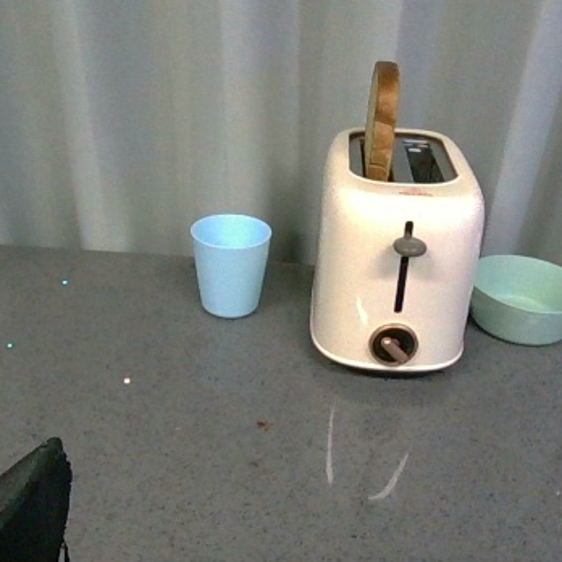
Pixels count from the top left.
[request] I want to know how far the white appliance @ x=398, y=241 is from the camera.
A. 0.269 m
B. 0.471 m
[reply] B.
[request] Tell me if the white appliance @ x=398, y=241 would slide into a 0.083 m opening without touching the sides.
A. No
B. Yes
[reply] A.
